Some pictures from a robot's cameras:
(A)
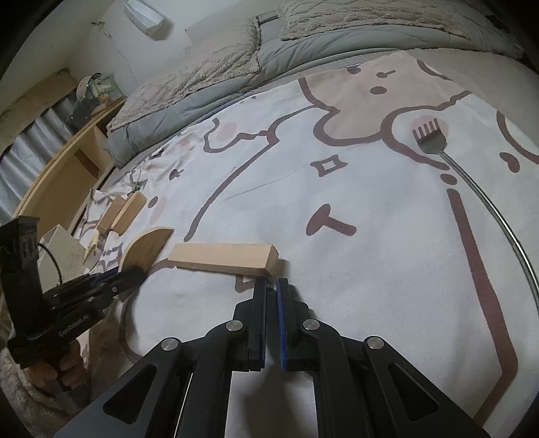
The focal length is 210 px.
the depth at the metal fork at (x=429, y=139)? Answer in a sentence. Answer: In this image, the depth of the metal fork at (x=429, y=139) is roughly 121 millimeters.
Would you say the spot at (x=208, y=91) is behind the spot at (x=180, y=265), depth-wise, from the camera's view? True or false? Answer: true
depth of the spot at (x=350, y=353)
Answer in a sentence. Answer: The camera is separated from the spot at (x=350, y=353) by 64 millimeters.
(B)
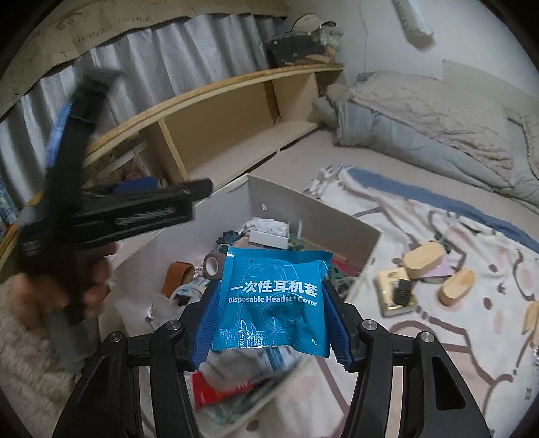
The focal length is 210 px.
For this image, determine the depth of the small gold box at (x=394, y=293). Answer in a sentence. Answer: From the viewpoint of this photo, the small gold box at (x=394, y=293) is 258 millimeters away.
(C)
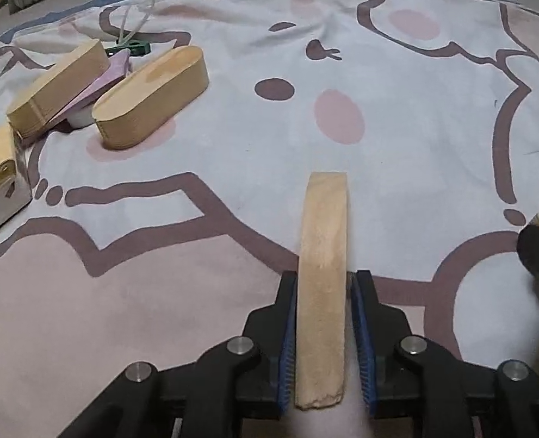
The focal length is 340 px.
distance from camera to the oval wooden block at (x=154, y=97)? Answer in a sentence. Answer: From the viewpoint of this photo, the oval wooden block at (x=154, y=97) is 182 millimeters away.
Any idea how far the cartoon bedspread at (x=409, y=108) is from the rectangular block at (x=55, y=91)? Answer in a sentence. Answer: Between the cartoon bedspread at (x=409, y=108) and the rectangular block at (x=55, y=91), the distance is 237 millimeters.
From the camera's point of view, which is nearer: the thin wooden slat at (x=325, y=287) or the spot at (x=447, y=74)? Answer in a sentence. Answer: Checking the thin wooden slat at (x=325, y=287) against the spot at (x=447, y=74), the one with less depth is the thin wooden slat at (x=325, y=287).
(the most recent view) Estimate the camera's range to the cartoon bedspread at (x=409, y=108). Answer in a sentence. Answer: Measured from the camera, the cartoon bedspread at (x=409, y=108) is 184 millimeters away.
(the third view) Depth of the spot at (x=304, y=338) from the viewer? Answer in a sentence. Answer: The range from the camera to the spot at (x=304, y=338) is 106 millimeters.
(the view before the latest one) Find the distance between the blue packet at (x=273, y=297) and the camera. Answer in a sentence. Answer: Judging by eye, the blue packet at (x=273, y=297) is 101 millimeters from the camera.
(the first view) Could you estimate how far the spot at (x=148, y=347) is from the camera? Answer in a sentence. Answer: In camera coordinates, the spot at (x=148, y=347) has a depth of 127 millimeters.
